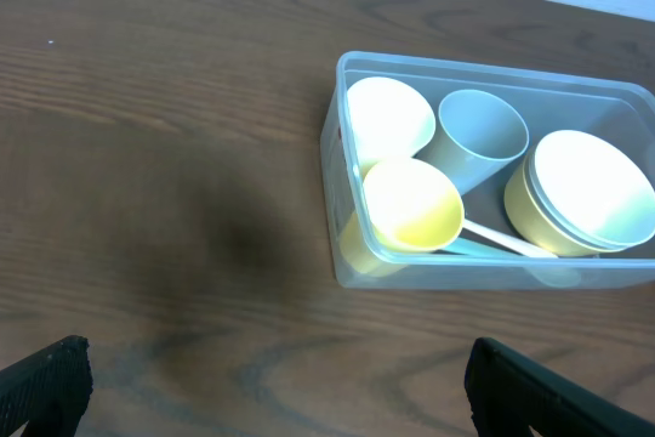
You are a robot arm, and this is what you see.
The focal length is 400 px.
Prompt: How far to the left or right of where the gripper is pointing is the yellow bowl at (533, 225)? Report lengths in millimeters.
Response: 231 millimeters right

Prompt: Give me the range from the camera to the yellow bowl at (533, 225). Report lengths in millimeters.
Response: about 360 millimeters

